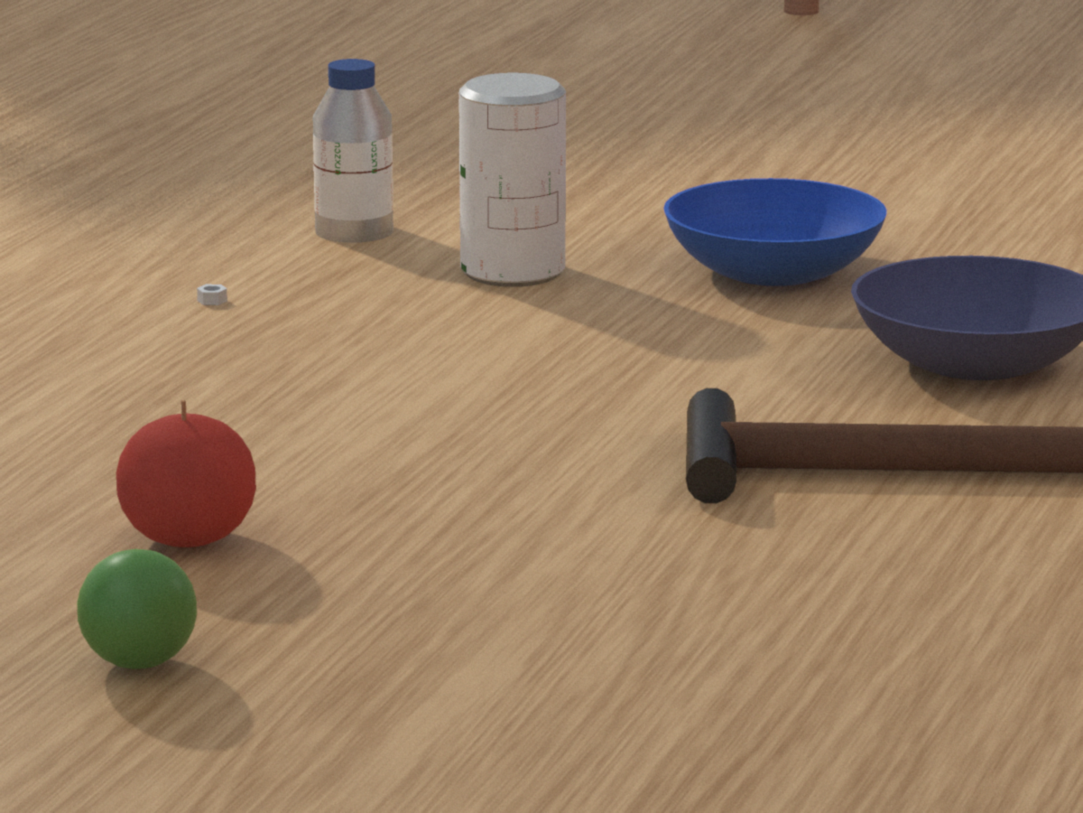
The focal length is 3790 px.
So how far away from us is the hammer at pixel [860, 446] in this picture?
6.7 ft

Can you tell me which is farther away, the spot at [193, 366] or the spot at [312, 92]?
the spot at [312, 92]

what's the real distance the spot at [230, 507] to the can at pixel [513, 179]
1.6 ft

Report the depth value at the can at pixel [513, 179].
7.6 ft

